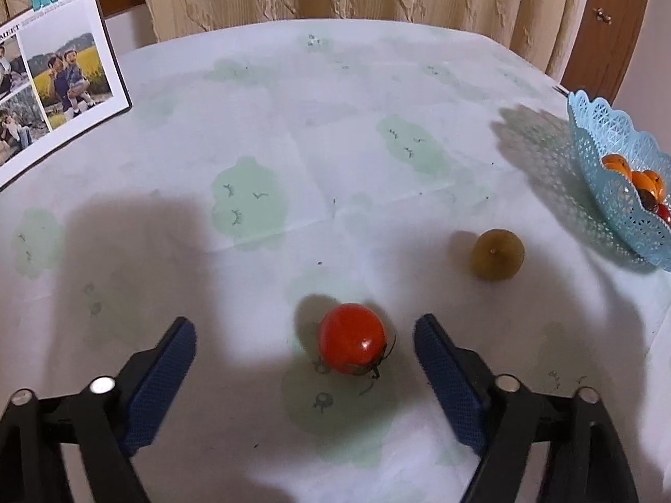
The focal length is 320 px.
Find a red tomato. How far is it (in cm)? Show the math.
Pixel: (352, 338)
Edge pixels: (318, 335), (389, 344)
Size in the image = √((389 − 318)² + (344 − 335)²) = 72 px
Physical size ≈ 2.6 cm
Depth = focal length × physical size ÷ size in the image = 320 × 2.6 ÷ 72 = 11.6 cm
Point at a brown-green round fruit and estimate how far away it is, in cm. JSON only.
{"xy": [498, 254], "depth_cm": 13.2}
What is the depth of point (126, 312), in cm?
13.2
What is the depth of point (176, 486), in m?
0.09
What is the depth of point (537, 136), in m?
0.23
